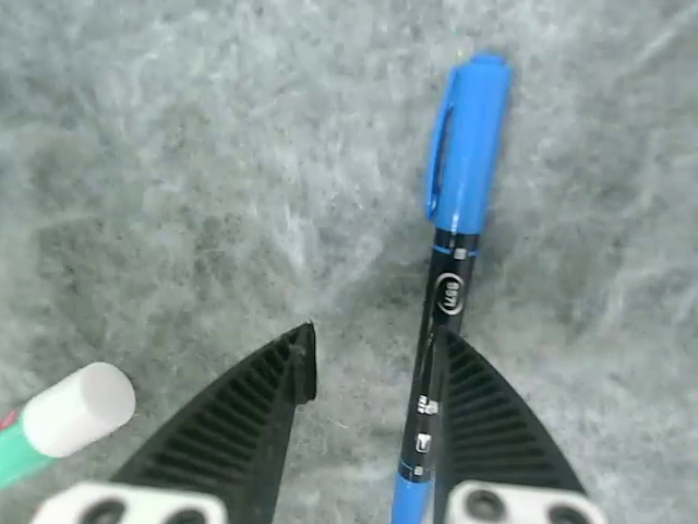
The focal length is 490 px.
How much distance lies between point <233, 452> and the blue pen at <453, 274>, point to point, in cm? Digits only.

6.8

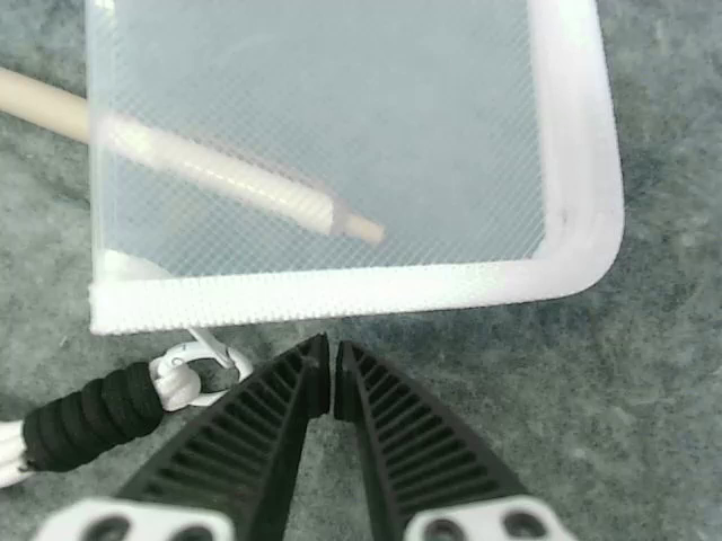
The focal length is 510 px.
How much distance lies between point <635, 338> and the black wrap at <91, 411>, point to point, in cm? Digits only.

14.1

